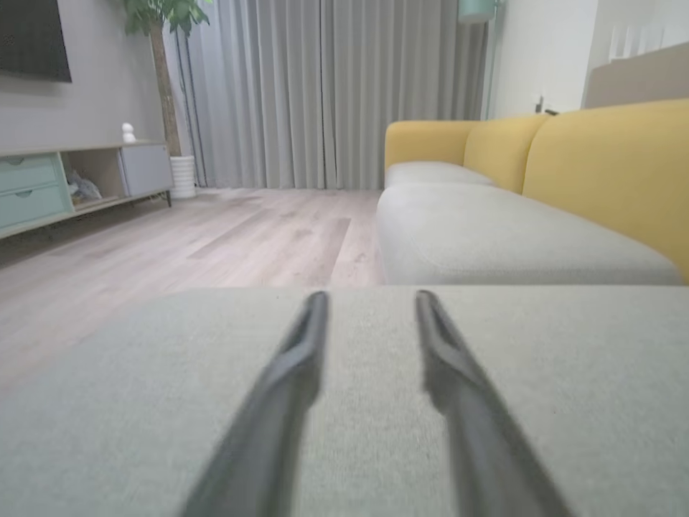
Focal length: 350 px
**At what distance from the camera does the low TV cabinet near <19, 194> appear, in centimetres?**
roughly 168.6 cm

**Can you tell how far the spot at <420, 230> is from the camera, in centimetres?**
roughly 85.0 cm

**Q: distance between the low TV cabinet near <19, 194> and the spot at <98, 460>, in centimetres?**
roughly 204.2 cm

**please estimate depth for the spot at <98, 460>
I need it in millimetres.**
roughly 220 mm

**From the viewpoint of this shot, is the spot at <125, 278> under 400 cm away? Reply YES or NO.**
YES

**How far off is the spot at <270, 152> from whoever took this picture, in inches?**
roughly 147.5 in

